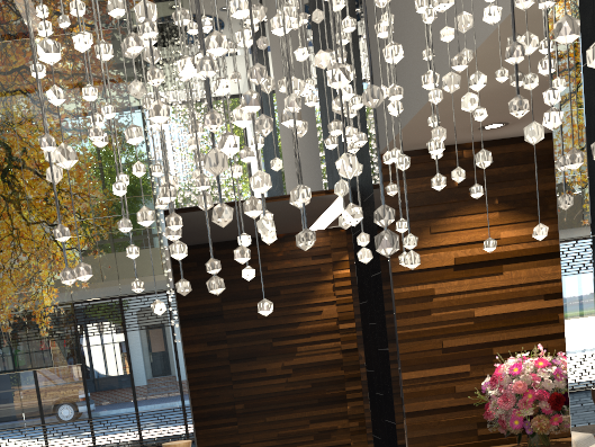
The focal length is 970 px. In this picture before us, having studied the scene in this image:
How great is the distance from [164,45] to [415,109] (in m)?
3.09

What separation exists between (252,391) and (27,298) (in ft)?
14.3

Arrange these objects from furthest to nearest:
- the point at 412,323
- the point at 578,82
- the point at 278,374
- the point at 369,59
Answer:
the point at 278,374 → the point at 412,323 → the point at 578,82 → the point at 369,59

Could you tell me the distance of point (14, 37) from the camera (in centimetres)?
745

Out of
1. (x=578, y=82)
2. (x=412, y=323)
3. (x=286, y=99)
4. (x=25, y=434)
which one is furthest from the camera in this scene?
(x=25, y=434)

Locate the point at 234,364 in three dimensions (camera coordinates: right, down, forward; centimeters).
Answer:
(-71, 154, 1114)

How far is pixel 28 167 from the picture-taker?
24.1ft

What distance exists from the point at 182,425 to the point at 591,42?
17.7ft

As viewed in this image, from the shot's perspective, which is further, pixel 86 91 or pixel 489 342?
pixel 489 342

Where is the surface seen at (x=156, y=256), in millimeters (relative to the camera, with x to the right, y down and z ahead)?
(-1031, 229, 7374)

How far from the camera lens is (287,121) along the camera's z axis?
229cm

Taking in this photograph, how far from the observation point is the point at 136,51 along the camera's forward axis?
1.83 metres

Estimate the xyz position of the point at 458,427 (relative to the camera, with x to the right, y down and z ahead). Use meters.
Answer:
(1.17, 1.42, 6.99)

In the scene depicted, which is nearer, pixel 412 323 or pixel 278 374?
pixel 412 323

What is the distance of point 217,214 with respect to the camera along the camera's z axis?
73.4 inches

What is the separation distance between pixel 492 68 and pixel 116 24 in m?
3.27

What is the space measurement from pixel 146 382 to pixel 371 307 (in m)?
1.98

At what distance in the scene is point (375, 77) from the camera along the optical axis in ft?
23.3

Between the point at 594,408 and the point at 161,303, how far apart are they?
6.10 ft

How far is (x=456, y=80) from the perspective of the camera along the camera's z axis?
2.56 metres

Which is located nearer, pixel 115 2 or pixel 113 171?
pixel 115 2

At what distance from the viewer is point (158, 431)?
811cm

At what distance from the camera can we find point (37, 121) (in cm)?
740
